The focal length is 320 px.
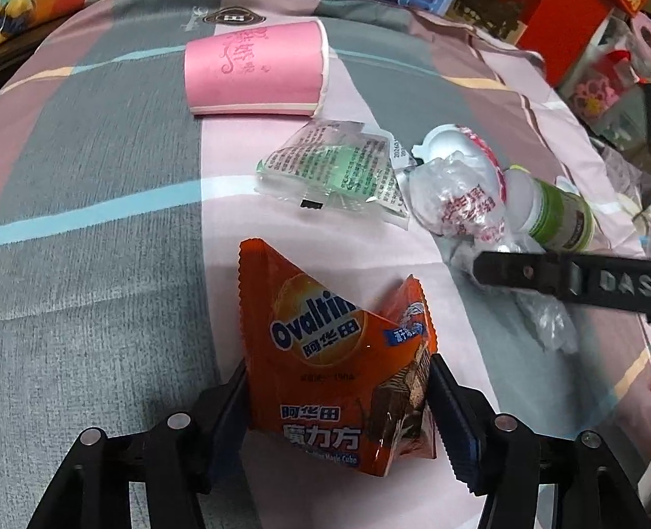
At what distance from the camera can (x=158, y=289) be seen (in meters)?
0.130

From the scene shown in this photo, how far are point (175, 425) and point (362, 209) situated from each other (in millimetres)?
127

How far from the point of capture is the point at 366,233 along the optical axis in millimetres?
175

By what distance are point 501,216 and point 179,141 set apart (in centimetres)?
20.2

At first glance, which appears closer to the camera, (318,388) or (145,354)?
(318,388)

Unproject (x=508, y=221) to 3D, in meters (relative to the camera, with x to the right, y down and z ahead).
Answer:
(0.108, -0.027, 0.165)

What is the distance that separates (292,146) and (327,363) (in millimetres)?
117

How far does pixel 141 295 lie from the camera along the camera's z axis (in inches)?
5.00

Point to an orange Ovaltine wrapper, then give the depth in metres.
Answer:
(329, 339), 0.097 metres

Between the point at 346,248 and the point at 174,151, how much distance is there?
12.1 cm

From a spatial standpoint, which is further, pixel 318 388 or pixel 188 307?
pixel 188 307

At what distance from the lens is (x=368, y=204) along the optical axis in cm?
15.1

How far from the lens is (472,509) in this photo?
0.110 m

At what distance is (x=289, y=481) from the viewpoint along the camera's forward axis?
0.343 feet

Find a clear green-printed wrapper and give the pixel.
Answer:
[334,169]

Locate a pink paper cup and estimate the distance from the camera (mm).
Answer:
[257, 70], 158 mm

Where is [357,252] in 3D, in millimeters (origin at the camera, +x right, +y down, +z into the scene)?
(17, -7, 167)

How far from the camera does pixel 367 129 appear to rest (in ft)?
0.563

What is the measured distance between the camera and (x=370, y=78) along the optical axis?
0.278 m
